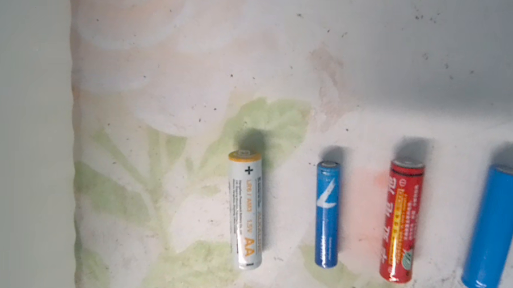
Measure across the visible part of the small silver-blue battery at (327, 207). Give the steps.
Actual size ≈ 4.5 cm
Edge pixels: (325, 267), (329, 161)
Size in pixels = √((329 − 325)² + (267 − 161)²) = 106 px
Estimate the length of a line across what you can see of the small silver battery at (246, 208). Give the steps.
Actual size ≈ 4.9 cm
Edge pixels: (245, 149), (247, 268)
Size in pixels = √((247 − 245)² + (268 − 149)²) = 119 px
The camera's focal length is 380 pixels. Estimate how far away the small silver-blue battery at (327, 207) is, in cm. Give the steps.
Depth = focal length × actual size ÷ size in pixels = 380 × 4.5 ÷ 106 = 16.1 cm
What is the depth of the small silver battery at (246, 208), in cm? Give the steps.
Depth = focal length × actual size ÷ size in pixels = 380 × 4.9 ÷ 119 = 15.6 cm
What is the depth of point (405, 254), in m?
0.156
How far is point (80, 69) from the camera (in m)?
0.173
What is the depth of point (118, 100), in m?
0.174
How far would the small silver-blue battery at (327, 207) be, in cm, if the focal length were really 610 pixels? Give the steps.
Depth = focal length × actual size ÷ size in pixels = 610 × 4.5 ÷ 106 = 25.9 cm
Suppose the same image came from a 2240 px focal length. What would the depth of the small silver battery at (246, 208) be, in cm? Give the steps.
Depth = focal length × actual size ÷ size in pixels = 2240 × 4.9 ÷ 119 = 92.2 cm
